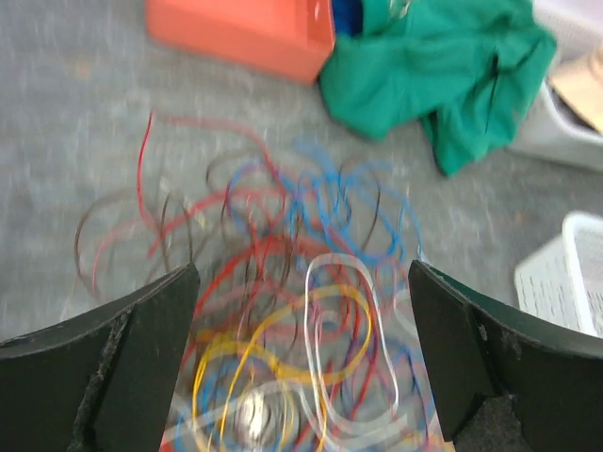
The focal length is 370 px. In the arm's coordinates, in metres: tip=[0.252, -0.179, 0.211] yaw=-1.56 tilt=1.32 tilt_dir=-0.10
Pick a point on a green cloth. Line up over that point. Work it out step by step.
Green cloth: at (459, 65)
Where the gripper would land: (214, 335)
Gap right in the picture ≈ 0.247 m
Gap up in the picture ≈ 0.320 m
Picture right, in the arm's axes = (cos(yaw), sin(yaw)) = (cos(-1.56), sin(-1.56)) = (0.011, -1.000)
Picture up, in the arm's axes = (-sin(yaw), cos(yaw)) = (1.000, 0.011)
Move = gap right × picture right + gap up × picture up = 0.247 × (0.011, -1.000) + 0.320 × (1.000, 0.011) = (0.323, -0.243) m
Goal = tip + move = (0.252, -0.179) + (0.323, -0.243) = (0.575, -0.422) m
Distance to move = √(0.323² + (-0.243)²) = 0.404 m
Lined up before moving (within 0.02 m)? 0.404 ≥ 0.02, so no
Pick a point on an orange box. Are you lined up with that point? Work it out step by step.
Orange box: at (284, 38)
Where the gripper would land: (214, 335)
Gap right in the picture ≈ 0.032 m
Gap up in the picture ≈ 0.304 m
Picture right, in the arm's axes = (cos(yaw), sin(yaw)) = (cos(-1.56), sin(-1.56)) = (0.011, -1.000)
Picture up, in the arm's axes = (-sin(yaw), cos(yaw)) = (1.000, 0.011)
Move = gap right × picture right + gap up × picture up = 0.032 × (0.011, -1.000) + 0.304 × (1.000, 0.011) = (0.304, -0.029) m
Goal = tip + move = (0.252, -0.179) + (0.304, -0.029) = (0.556, -0.208) m
Distance to move = √(0.304² + (-0.029)²) = 0.305 m
Lined up (within 0.02 m)? 0.305 ≥ 0.02, so no
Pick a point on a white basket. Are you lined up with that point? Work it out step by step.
White basket: at (560, 278)
Where the gripper would land: (214, 335)
Gap right in the picture ≈ 0.349 m
Gap up in the picture ≈ 0.067 m
Picture right, in the arm's axes = (cos(yaw), sin(yaw)) = (cos(-1.56), sin(-1.56)) = (0.011, -1.000)
Picture up, in the arm's axes = (-sin(yaw), cos(yaw)) = (1.000, 0.011)
Move = gap right × picture right + gap up × picture up = 0.349 × (0.011, -1.000) + 0.067 × (1.000, 0.011) = (0.071, -0.348) m
Goal = tip + move = (0.252, -0.179) + (0.071, -0.348) = (0.323, -0.527) m
Distance to move = √(0.071² + (-0.348)²) = 0.355 m
Lined up (within 0.02 m)? 0.355 ≥ 0.02, so no
